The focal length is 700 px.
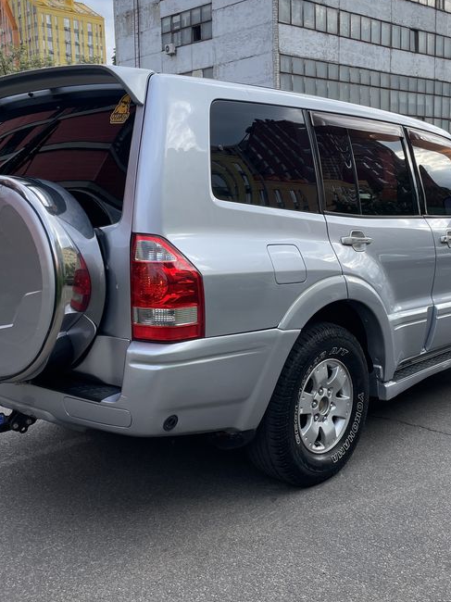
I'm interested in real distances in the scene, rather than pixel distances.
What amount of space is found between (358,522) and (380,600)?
61 centimetres

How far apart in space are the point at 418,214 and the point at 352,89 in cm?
4141

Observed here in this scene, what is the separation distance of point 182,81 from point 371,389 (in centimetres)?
199

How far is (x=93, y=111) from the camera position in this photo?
317 centimetres

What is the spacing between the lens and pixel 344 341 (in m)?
3.53

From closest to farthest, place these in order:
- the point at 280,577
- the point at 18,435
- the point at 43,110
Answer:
the point at 280,577 < the point at 43,110 < the point at 18,435

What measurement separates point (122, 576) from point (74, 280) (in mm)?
1180

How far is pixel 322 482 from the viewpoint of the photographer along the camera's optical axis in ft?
11.7

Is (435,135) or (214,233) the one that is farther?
(435,135)

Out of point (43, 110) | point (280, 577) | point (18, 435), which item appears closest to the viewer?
point (280, 577)

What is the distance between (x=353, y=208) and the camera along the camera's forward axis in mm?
3748

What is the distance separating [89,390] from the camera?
9.69ft

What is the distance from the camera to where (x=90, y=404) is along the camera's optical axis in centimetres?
289

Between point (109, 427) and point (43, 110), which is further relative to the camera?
point (43, 110)

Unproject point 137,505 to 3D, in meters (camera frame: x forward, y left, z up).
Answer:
(3.38, 0.42, -0.98)

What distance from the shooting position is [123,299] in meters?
2.85

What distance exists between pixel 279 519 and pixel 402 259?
1.66m

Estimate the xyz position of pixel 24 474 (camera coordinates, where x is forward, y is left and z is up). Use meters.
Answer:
(3.80, 1.08, -0.93)

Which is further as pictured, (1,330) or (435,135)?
(435,135)

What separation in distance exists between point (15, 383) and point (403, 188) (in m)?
2.50

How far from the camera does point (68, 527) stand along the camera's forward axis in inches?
125

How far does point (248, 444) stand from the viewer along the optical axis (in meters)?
3.35

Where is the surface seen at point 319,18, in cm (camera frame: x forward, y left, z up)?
(4067, -546, 1650)
